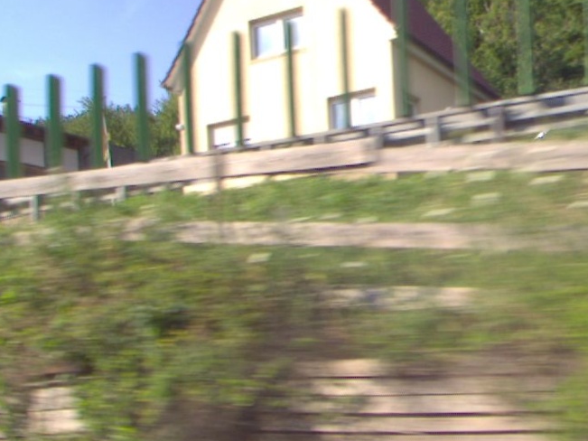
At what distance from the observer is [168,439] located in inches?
219

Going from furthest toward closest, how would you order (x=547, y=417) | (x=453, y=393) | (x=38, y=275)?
1. (x=38, y=275)
2. (x=453, y=393)
3. (x=547, y=417)

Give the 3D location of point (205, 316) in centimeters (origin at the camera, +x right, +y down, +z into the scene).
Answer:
(-53, 57, 567)

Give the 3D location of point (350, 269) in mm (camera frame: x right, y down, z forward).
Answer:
(407, 329, 6399)

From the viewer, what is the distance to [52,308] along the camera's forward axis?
654 cm

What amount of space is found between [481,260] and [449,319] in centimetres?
45

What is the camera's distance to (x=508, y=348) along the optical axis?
429 cm

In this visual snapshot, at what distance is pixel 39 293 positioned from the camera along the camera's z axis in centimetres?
683

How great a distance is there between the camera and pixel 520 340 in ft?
14.4

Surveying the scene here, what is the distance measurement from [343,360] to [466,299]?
77 centimetres

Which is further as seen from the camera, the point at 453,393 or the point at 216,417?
the point at 216,417

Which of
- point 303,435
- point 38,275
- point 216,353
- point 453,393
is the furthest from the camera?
point 38,275

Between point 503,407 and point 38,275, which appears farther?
point 38,275

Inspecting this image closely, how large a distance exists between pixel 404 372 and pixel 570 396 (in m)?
0.99

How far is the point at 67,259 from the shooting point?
22.8 ft

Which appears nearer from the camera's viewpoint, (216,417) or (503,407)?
(503,407)

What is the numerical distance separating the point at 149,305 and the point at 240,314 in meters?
0.82

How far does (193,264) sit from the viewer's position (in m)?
6.54

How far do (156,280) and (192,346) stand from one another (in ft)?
1.89

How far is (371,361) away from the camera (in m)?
4.86

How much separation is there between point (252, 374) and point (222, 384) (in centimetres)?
20

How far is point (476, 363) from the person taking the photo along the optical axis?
442cm

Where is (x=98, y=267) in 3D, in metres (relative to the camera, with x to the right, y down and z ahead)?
(-1.32, 0.34, 6.64)
